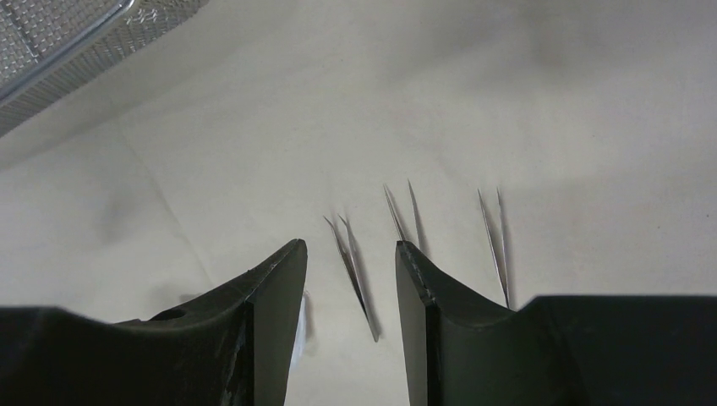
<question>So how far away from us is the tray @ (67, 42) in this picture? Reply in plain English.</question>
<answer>It's roughly 191 millimetres from the lens.</answer>
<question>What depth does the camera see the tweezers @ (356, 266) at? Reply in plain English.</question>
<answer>It's roughly 284 millimetres from the lens.</answer>
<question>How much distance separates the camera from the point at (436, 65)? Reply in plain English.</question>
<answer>Close to 216 millimetres.</answer>
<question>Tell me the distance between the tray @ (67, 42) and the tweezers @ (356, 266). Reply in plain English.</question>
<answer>Looks like 222 millimetres.</answer>
